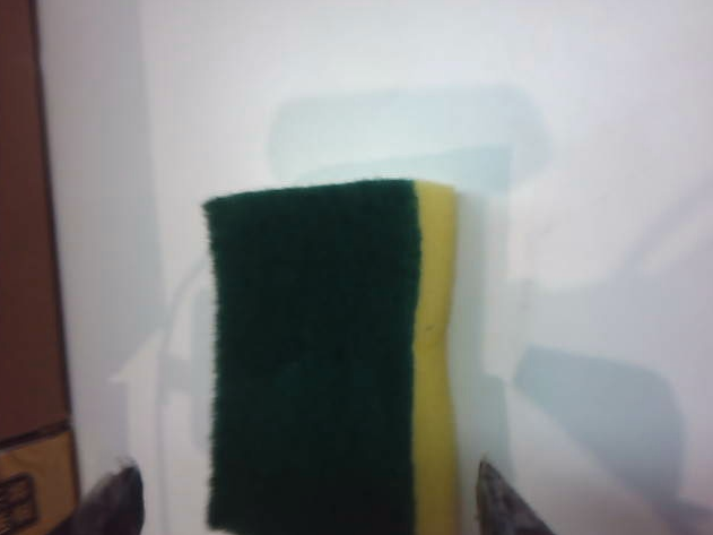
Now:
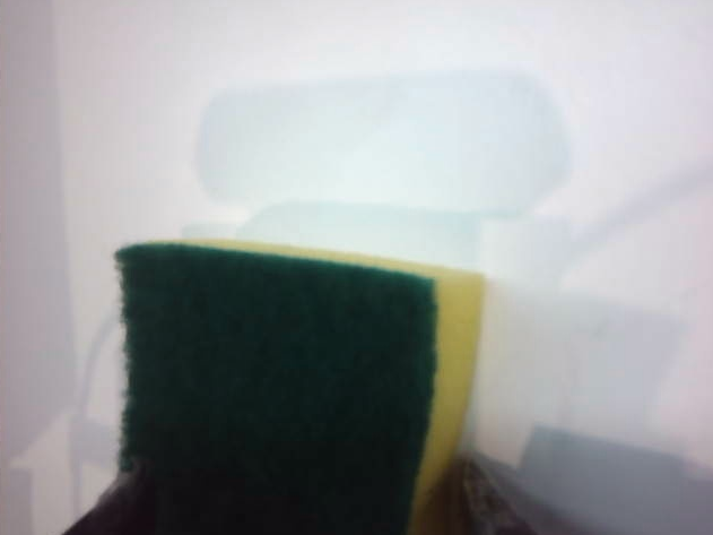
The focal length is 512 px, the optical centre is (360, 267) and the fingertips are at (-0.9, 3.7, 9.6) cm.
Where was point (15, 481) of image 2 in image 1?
[114, 391]
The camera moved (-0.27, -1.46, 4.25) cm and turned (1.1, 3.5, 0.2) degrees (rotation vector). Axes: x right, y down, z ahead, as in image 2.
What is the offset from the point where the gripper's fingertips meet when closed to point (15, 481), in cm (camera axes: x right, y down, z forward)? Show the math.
Same point in image 1: (114, 391)
Lens distortion: small
Corrected for the turn = (114, 391) rotated by (-1.1, -3.5, -0.2) degrees = (73, 407)
Disparity in y = 407 - 481 = -74 px
Pixels from centre = 407 - 267 = 140 px
Depth = (focal length × move down - pixels from centre × move ahead) / disparity = (512 × (-1.46) - 140 × 4.25) / (-74) = (-747.52 - 595) / (-74) = -1342.52 / (-74) = 18.1 cm
Right of the camera = (x - centre x) × depth / focal length = (15 - 360) × 18.1 / 512 = -12.2 cm
Down from the camera = (y - centre y) × depth / focal length = (481 - 267) × 18.1 / 512 = 7.6 cm
From the fingertips = (right, down, depth) - fingertips = (-12.2, 7.6, 18.1) - (-0.9, 3.7, 9.6) = (-11.3, 3.9, 8.5) cm
Between the fingers? no
